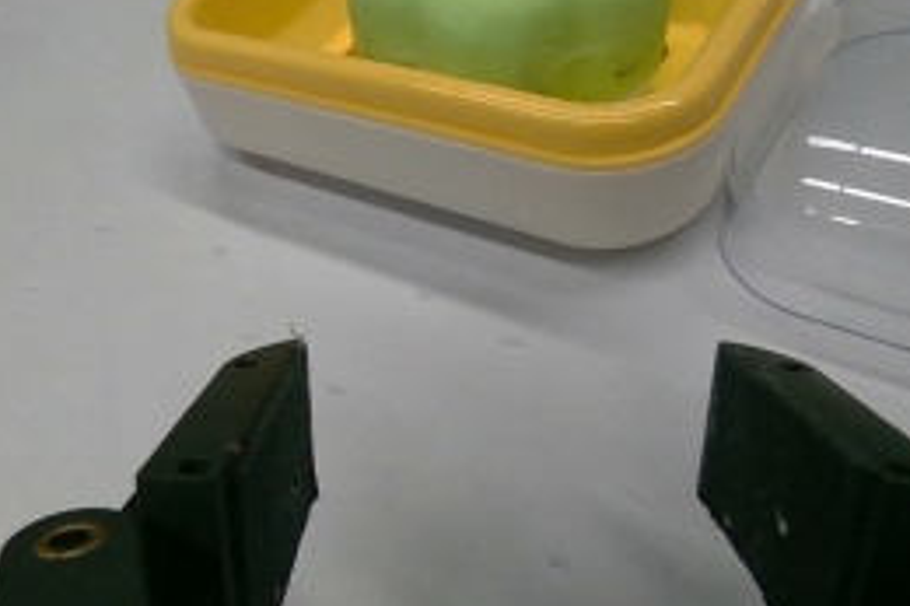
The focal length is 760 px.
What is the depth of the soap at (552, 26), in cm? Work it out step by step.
Physical span ≈ 6.2 cm
Edges: (355, 26), (666, 26)
Span in pixels = 666 − 355 = 311 px
Depth = focal length × physical span / span in pixels = 760 × 6.2 / 311 = 15.2 cm
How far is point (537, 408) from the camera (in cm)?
13.7
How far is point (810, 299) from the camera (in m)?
0.139
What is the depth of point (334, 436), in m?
0.141
